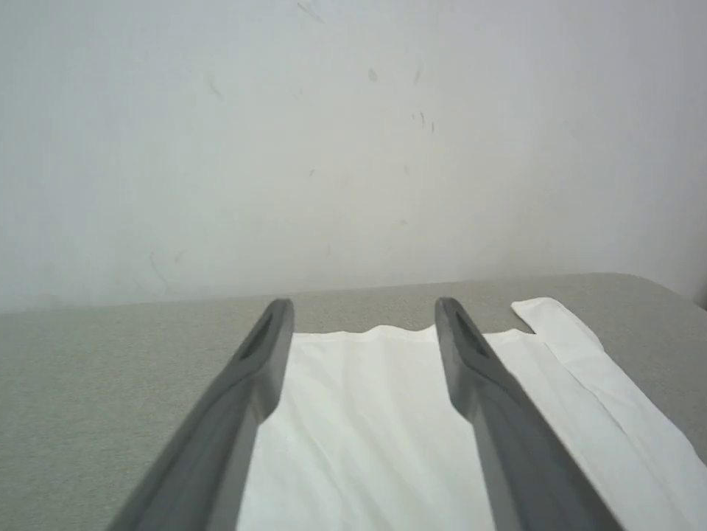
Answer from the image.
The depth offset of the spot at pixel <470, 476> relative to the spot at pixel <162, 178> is -24.5cm.
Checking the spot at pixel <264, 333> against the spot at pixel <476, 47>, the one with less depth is the spot at pixel <264, 333>.
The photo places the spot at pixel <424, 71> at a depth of 48.0cm.
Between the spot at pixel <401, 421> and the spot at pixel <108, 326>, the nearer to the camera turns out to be the spot at pixel <401, 421>.
